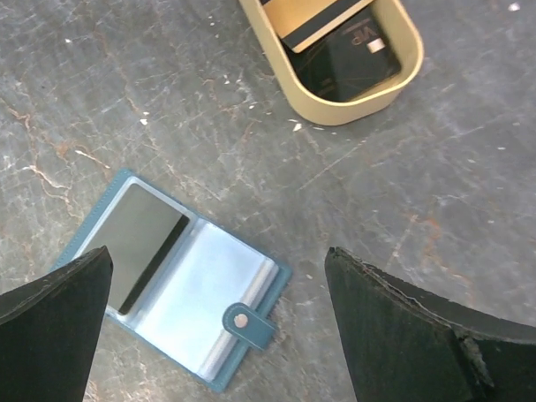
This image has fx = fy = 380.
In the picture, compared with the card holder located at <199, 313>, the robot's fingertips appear higher.
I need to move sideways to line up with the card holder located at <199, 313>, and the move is 1.4 cm left.
